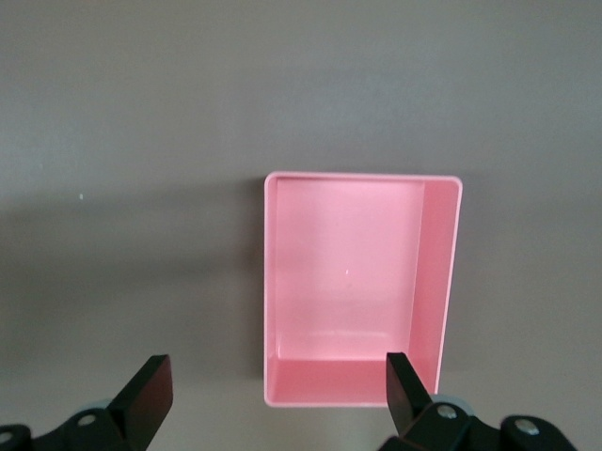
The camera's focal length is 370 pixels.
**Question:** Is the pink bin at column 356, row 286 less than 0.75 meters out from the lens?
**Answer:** Yes.

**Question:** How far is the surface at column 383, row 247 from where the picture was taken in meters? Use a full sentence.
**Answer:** The surface at column 383, row 247 sits 0.56 meters from the camera.

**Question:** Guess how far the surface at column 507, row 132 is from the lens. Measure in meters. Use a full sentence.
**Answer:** Relative to the camera, the surface at column 507, row 132 sits at a depth of 0.52 meters.

